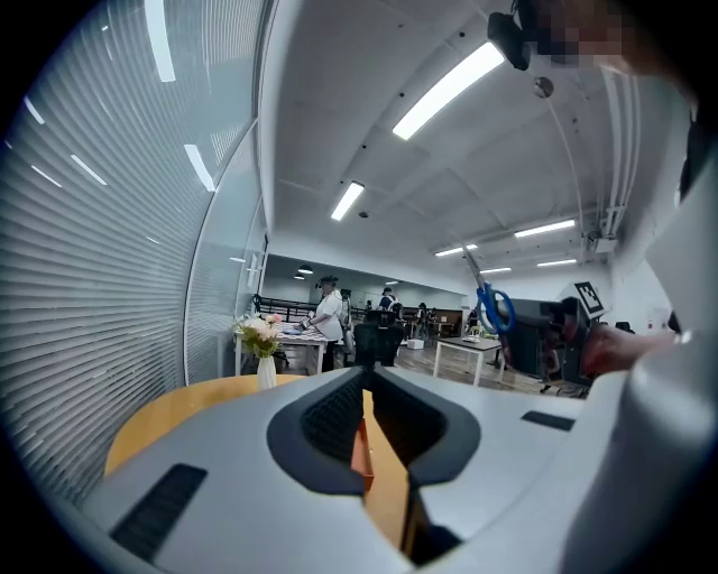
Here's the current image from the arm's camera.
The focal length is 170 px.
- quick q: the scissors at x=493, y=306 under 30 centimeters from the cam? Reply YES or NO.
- YES
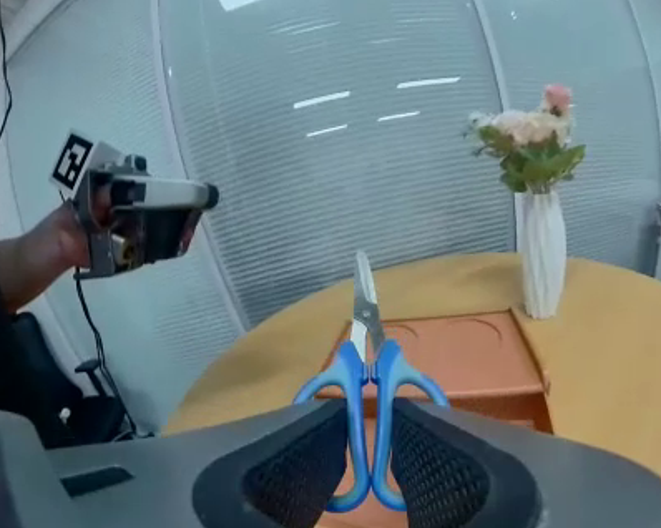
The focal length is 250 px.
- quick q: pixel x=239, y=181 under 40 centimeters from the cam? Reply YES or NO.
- NO
